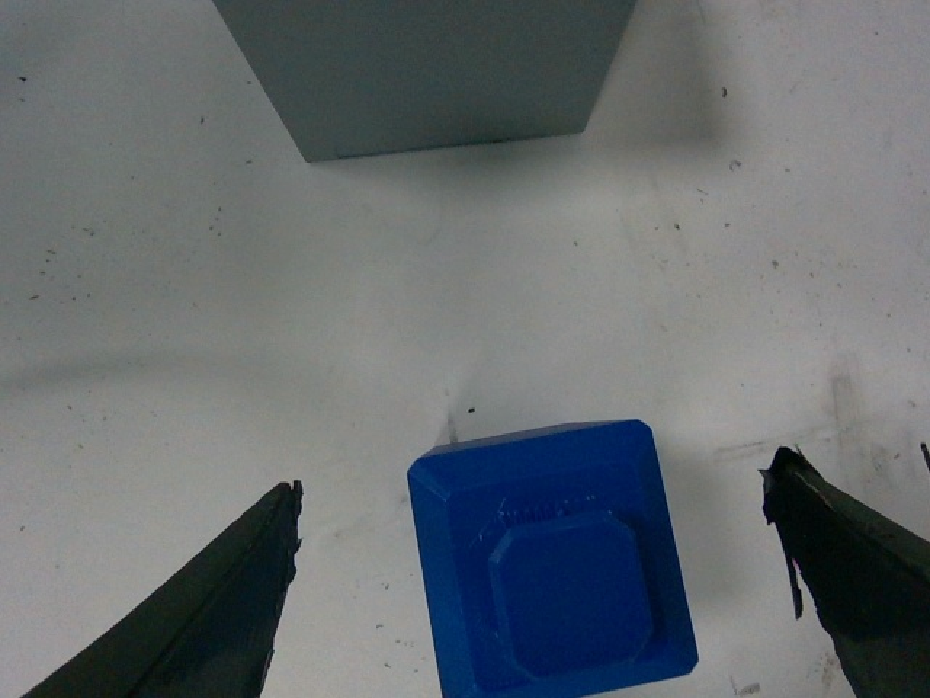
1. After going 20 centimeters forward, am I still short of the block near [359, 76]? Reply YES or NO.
NO
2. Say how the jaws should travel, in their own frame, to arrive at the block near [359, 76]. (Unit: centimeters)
left 3 centimeters; up 6 centimeters; forward 8 centimeters
